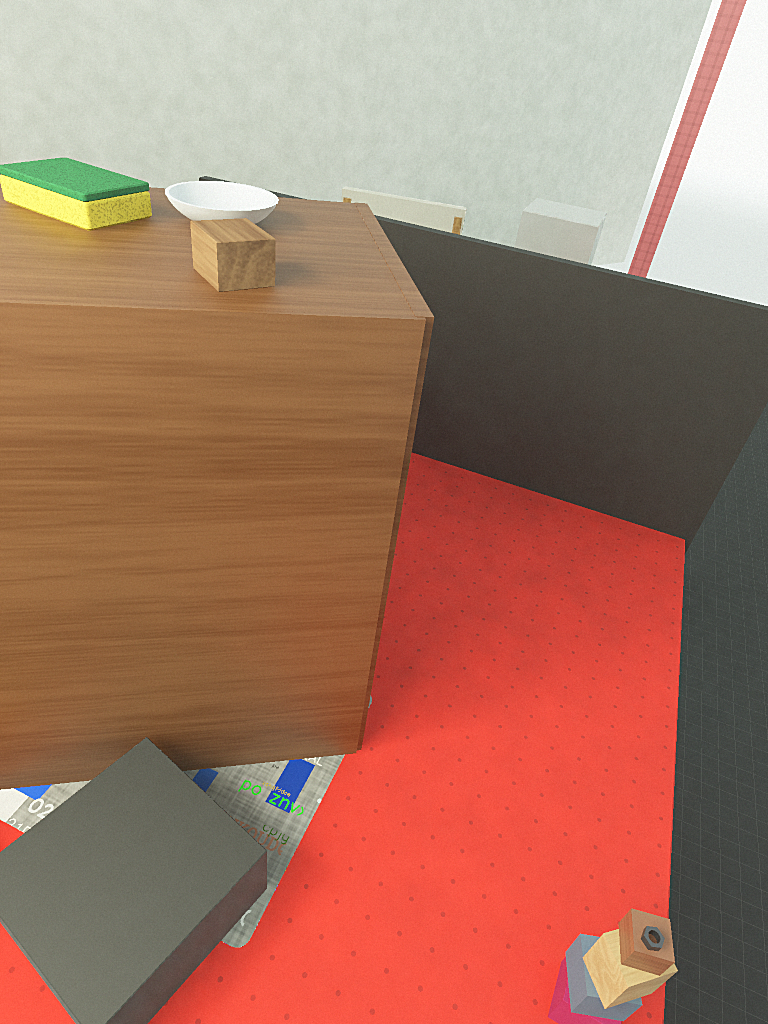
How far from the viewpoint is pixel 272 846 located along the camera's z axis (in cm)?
63.9

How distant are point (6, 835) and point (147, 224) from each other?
57.3 cm

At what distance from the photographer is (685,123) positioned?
2102mm

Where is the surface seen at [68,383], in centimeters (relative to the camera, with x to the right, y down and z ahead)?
(-19.4, -7.9, 39.9)

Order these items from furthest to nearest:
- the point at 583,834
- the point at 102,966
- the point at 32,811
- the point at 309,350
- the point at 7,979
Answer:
the point at 583,834, the point at 32,811, the point at 7,979, the point at 102,966, the point at 309,350

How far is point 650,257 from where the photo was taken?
2.351 meters

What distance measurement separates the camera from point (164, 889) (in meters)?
0.526

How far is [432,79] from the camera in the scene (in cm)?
325.1

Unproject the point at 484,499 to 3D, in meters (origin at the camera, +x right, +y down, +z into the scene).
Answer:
(0.176, -0.022, 1.136)

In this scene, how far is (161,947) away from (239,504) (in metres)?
0.344

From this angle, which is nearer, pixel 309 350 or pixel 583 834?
pixel 309 350

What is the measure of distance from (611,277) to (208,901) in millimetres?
899

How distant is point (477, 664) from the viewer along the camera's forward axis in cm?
84.7

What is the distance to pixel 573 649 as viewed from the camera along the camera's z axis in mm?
887

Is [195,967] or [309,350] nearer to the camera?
[309,350]

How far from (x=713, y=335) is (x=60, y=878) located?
99.4cm

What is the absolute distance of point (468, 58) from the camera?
10.807 feet
